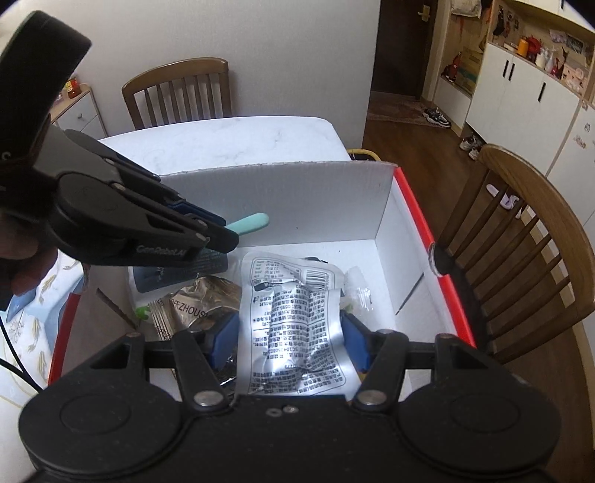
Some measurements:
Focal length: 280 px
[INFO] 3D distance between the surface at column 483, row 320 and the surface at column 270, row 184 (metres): 0.654
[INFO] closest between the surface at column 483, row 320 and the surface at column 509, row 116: surface at column 483, row 320
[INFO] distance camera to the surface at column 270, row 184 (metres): 0.250
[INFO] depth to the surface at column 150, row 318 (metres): 0.225
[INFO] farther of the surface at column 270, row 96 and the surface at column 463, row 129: surface at column 463, row 129
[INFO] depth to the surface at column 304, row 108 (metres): 1.115
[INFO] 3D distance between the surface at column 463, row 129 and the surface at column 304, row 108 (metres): 1.735
